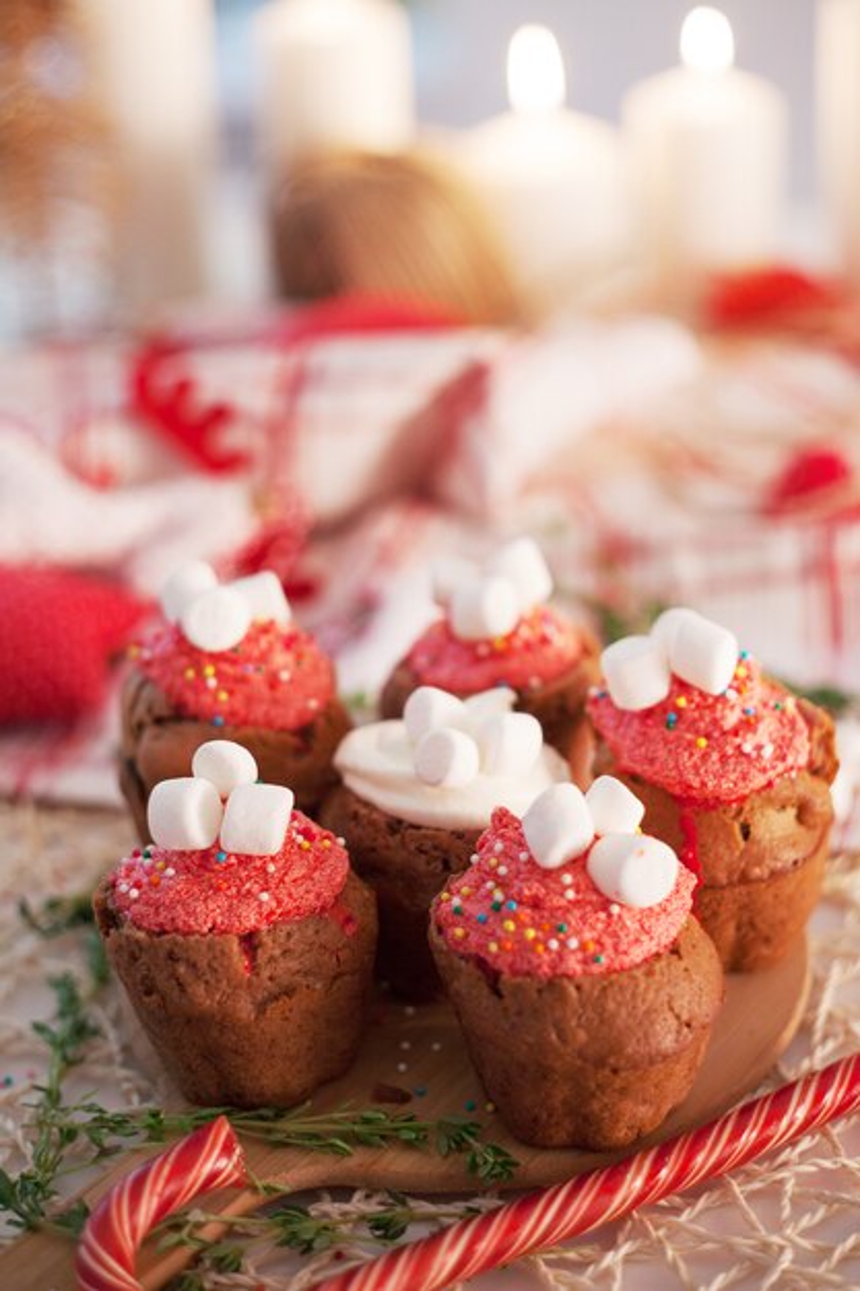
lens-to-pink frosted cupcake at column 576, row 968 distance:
55.1 centimetres
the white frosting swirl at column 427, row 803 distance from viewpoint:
61.1 centimetres
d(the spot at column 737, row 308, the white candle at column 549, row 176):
11.1 centimetres
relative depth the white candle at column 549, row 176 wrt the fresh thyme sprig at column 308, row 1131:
60.8 centimetres
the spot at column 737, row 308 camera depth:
115.8 centimetres
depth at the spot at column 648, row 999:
55.5 centimetres
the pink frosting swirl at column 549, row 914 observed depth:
55.6 centimetres
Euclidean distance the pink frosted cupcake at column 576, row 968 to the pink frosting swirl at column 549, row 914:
1.4 centimetres
